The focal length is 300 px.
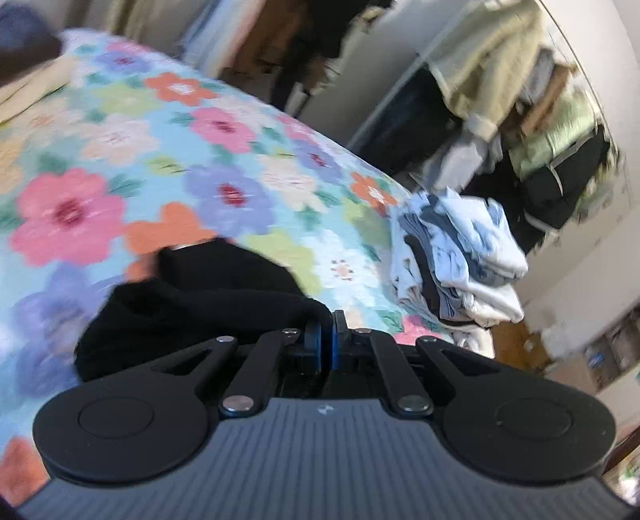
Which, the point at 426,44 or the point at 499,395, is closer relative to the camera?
the point at 499,395

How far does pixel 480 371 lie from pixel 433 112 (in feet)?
4.026

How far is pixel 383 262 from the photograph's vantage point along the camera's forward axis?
0.593 metres

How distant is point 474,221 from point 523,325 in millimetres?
2909

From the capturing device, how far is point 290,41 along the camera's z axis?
0.867 metres

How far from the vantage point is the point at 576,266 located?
230.7 cm

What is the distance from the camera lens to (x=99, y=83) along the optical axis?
40.2cm

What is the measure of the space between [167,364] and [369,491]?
0.062 m

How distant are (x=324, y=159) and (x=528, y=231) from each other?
1261mm

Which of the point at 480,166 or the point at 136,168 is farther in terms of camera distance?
the point at 480,166

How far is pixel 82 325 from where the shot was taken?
0.202 metres

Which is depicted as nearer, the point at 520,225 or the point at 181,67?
the point at 181,67

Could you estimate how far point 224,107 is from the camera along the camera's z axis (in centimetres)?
61.8

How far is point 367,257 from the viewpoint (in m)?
0.571

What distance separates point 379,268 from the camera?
570 millimetres

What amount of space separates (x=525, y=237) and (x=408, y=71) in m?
1.064

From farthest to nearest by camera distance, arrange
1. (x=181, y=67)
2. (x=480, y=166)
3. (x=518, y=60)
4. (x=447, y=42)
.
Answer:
(x=480, y=166), (x=447, y=42), (x=518, y=60), (x=181, y=67)

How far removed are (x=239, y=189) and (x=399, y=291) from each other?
1.107 ft

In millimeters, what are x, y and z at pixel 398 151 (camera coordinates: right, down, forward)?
(309, -412, 1184)

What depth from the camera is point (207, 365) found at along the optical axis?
0.075 meters

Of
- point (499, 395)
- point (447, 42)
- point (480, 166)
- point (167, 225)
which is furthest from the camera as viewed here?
point (480, 166)

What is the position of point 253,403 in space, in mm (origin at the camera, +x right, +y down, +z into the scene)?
(-16, 35, 60)

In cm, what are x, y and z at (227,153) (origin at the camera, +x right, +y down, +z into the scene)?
(-17.7, -17.7, 50.7)
